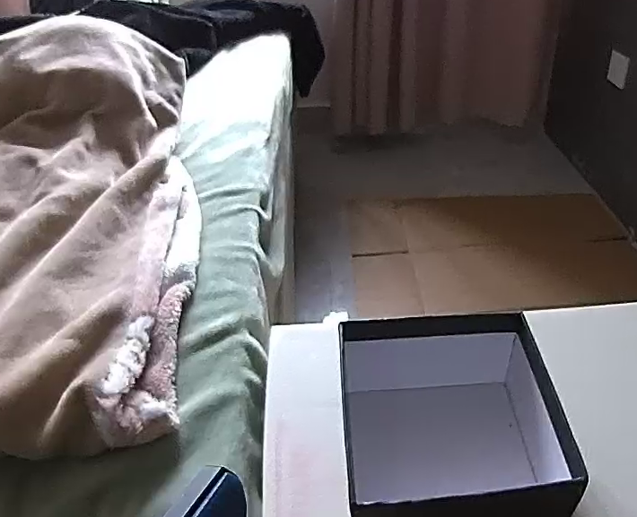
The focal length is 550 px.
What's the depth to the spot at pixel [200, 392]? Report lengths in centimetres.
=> Estimated at 34.9 centimetres.
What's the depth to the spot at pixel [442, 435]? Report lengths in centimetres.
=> Estimated at 29.7 centimetres.
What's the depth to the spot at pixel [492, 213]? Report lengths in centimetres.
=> Estimated at 134.3 centimetres.
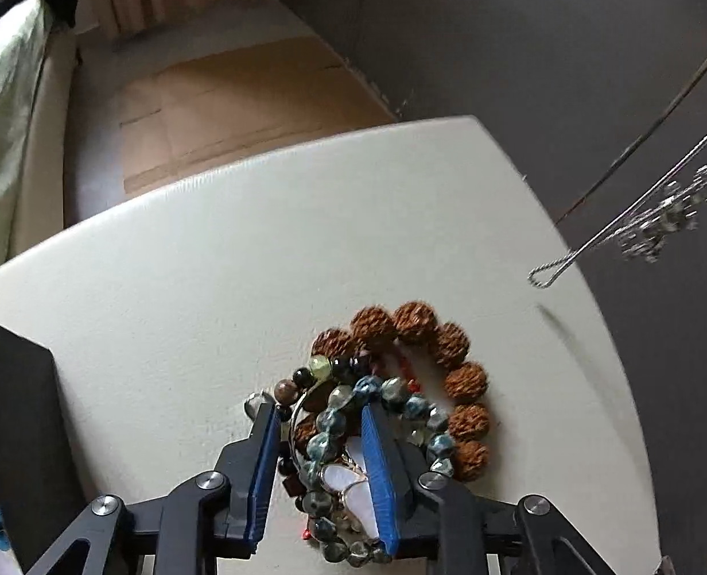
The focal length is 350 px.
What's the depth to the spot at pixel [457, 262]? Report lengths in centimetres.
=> Estimated at 17.7 centimetres.
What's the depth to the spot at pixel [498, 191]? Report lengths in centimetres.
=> Estimated at 20.1 centimetres.
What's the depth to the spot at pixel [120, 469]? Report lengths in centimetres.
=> Estimated at 11.2 centimetres.
